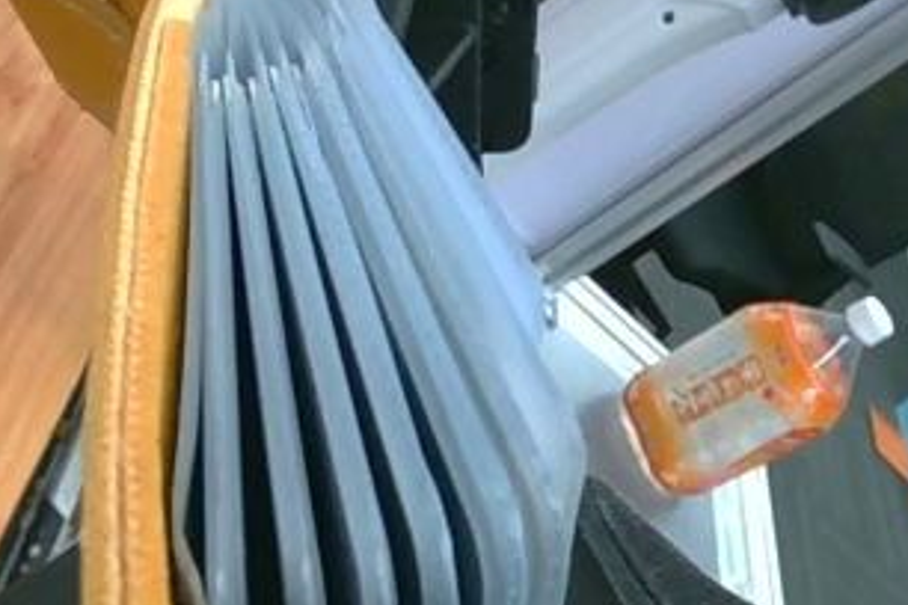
**Question:** Placing cropped thumbnails of the orange bottle at [743, 398] and the tan leather at [132, 407] side by side in their original left-to-right order, which would be at the left end, the tan leather at [132, 407] or the orange bottle at [743, 398]?
**Answer:** the tan leather

**Question:** If the orange bottle at [743, 398] gets picked up only if it is not closer to the camera than the tan leather at [132, 407], does the orange bottle at [743, 398] get picked up?
**Answer:** yes

**Question:** If the orange bottle at [743, 398] and the tan leather at [132, 407] were lined up directly in front of the lens without changing how far each is from it, which would stay fully visible, the orange bottle at [743, 398] or the tan leather at [132, 407]?
**Answer:** the tan leather

**Question:** In the image, which direction should the orange bottle at [743, 398] be nudged to increase its distance from the tan leather at [132, 407], right or left?
**Answer:** right

